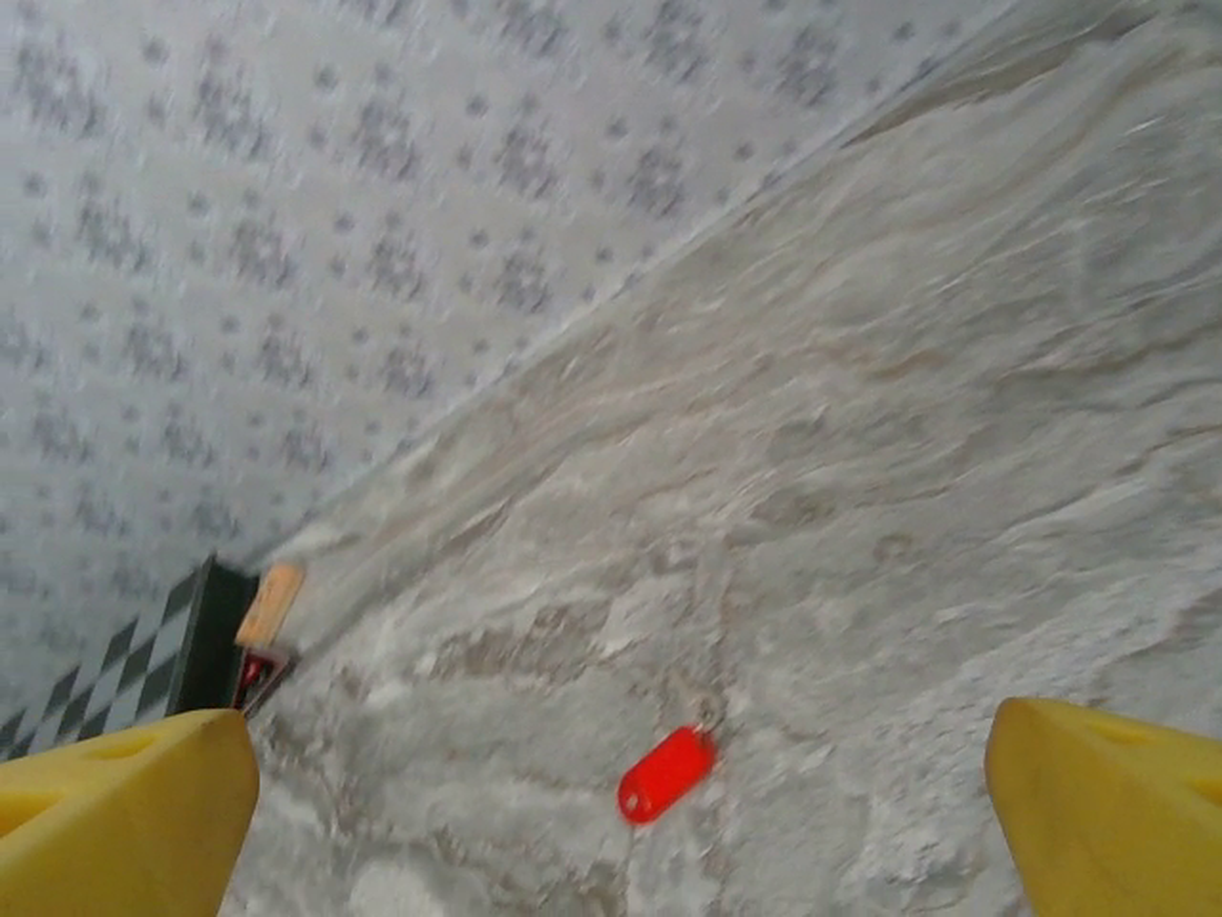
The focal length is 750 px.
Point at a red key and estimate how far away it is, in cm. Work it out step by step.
Location: (676, 765)
Edge pixels: (649, 754), (683, 795)
Span in the image = sqrt((683 - 649)^2 + (795 - 754)^2) = 53 px
Actual span: about 2.0 cm
Distance = focal length * actual span / span in the image = 750 * 2.0 / 53 = 28.3 cm
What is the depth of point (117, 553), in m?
0.65
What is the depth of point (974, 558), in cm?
27.3
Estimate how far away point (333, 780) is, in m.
0.42
